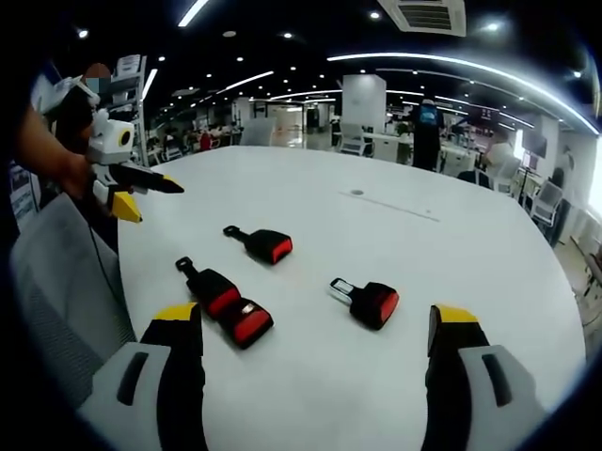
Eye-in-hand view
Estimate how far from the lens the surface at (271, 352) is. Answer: The surface at (271, 352) has a depth from the camera of 18.5cm.
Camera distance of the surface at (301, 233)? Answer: The camera depth at the surface at (301, 233) is 41.3cm.
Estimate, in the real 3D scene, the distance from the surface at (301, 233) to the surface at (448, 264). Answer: From the surface at (301, 233) to the surface at (448, 264) it is 30.5cm.
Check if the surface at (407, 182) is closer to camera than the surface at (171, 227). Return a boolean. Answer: False
